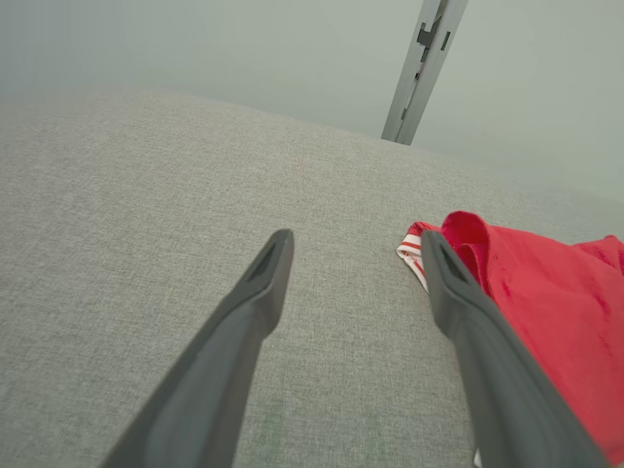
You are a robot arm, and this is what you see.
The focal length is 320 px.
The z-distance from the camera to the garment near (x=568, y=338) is 17.5 centimeters.
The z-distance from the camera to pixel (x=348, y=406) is 16.3 centimeters.
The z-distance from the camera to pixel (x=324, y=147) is 36.2 centimeters.
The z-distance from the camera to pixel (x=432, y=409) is 16.6 centimeters.
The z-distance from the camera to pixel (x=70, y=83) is 70.1 centimeters.
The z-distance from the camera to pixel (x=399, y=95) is 66.5 centimeters.
